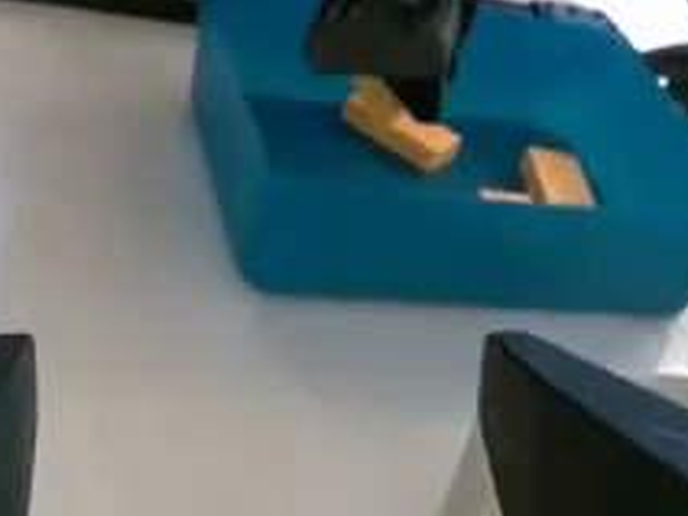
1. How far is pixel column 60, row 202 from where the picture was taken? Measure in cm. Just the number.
46.5
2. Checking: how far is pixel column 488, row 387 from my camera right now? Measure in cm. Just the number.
11.3
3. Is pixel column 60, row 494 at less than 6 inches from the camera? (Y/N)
N
